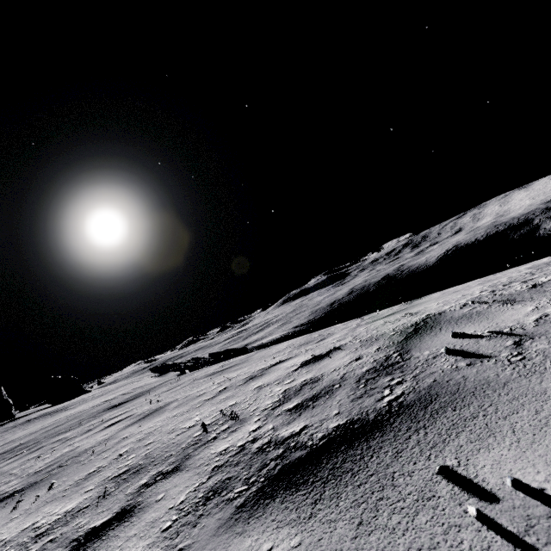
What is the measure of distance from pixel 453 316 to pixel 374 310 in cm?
8010

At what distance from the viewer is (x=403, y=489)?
0.92 metres

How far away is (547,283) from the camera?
7.62ft

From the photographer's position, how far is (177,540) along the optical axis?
1.16 meters

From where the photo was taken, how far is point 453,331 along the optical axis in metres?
2.01

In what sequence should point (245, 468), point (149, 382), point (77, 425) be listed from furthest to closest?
point (149, 382) → point (77, 425) → point (245, 468)

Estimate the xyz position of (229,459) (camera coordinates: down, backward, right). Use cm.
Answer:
(112, -168, -28)

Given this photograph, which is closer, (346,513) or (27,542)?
(346,513)

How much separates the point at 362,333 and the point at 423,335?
134 cm

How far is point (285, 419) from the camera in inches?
75.0

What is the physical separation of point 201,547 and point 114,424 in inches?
190

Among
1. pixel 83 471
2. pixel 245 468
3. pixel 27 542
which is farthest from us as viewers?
pixel 83 471

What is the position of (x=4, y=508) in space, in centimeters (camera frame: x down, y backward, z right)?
(229, -271, -266)

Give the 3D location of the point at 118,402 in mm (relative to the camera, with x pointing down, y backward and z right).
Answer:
(4174, -9055, -5164)

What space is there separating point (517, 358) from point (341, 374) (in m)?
1.22

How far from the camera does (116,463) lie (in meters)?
2.57

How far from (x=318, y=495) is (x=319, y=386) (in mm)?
1226

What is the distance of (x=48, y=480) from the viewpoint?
9.89 ft

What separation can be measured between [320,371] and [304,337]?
460 cm

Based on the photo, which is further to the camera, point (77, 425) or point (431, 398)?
point (77, 425)

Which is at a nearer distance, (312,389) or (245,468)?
(245,468)

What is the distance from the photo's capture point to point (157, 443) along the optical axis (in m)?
2.64

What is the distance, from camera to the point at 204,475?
1.62 m
